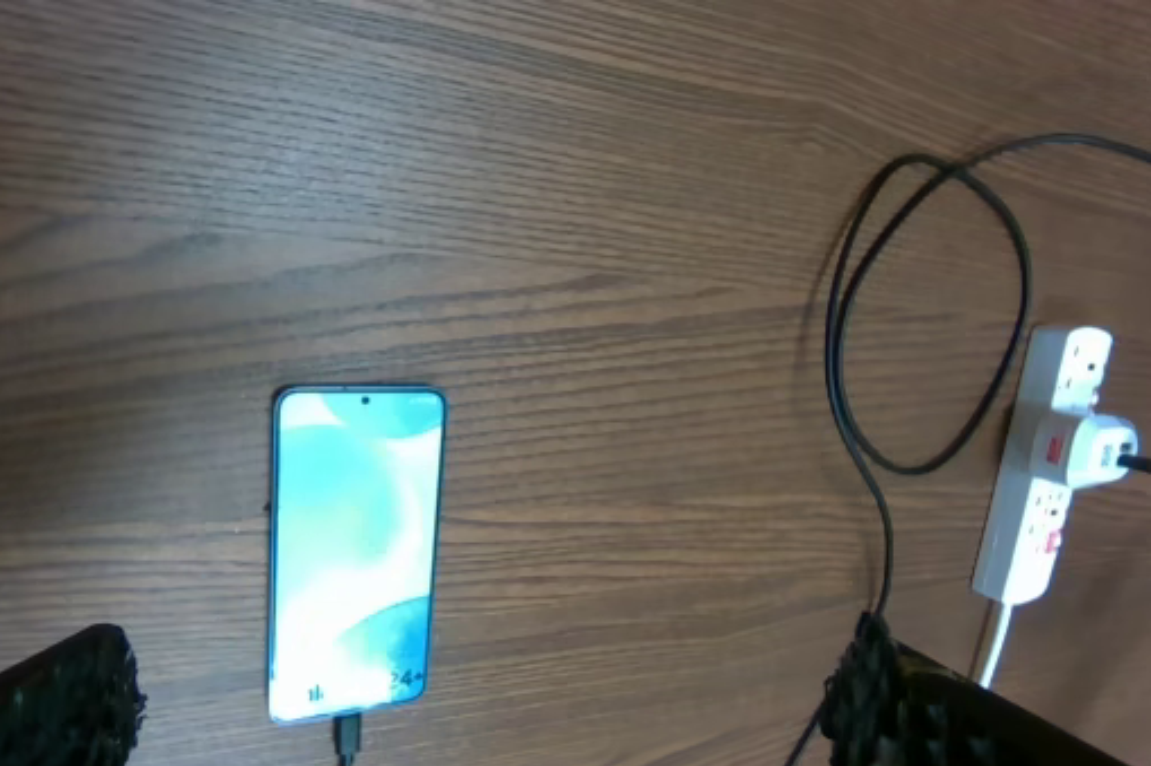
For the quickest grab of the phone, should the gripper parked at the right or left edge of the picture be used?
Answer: Left
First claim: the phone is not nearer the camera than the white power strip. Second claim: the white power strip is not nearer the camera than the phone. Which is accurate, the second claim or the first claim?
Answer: The second claim
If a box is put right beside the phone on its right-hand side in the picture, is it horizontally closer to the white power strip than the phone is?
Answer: Yes
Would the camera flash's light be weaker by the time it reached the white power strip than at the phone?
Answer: Yes
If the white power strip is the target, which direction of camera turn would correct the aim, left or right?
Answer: Right
